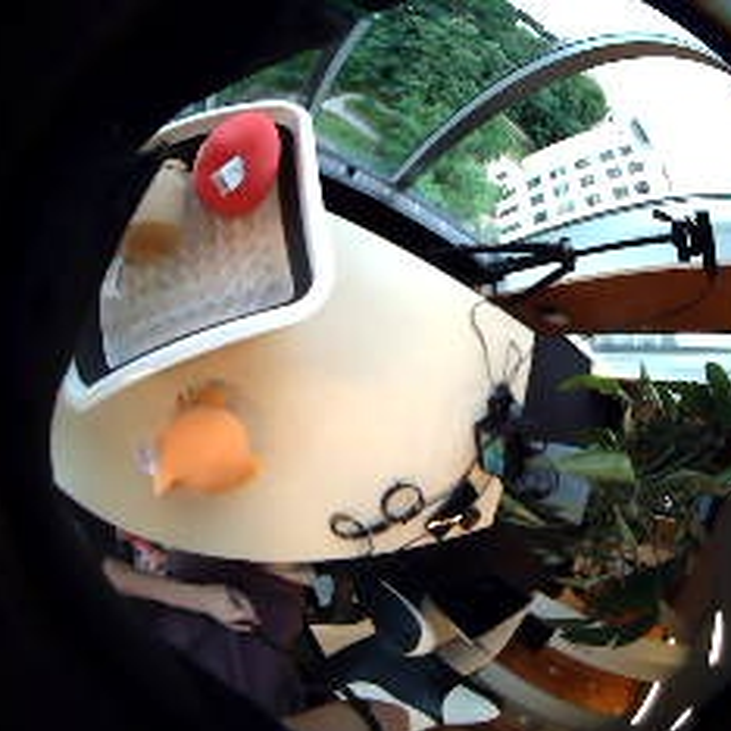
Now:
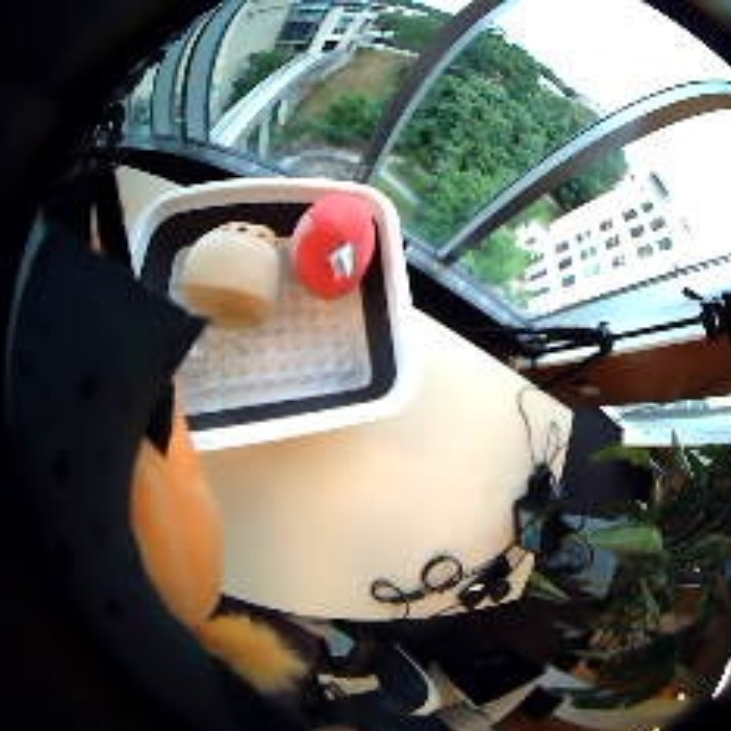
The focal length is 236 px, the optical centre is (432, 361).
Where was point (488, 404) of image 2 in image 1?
[437, 320]
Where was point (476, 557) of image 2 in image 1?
[436, 483]
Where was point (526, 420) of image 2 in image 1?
[481, 337]
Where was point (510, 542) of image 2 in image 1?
[471, 465]
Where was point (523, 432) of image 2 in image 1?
[478, 350]
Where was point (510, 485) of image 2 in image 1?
[469, 407]
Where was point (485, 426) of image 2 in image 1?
[435, 343]
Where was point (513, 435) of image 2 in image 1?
[468, 354]
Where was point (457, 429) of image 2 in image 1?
[403, 346]
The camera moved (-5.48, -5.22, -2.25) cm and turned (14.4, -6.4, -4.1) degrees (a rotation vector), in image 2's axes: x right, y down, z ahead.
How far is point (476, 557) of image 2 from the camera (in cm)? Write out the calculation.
Same point in image 1: (436, 483)
Lens distortion: too large to triangulate
Depth by eye ≈ 40.2 cm
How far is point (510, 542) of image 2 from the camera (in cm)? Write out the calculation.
Same point in image 1: (471, 465)
Lens distortion: too large to triangulate
Depth by eye ≈ 45.0 cm
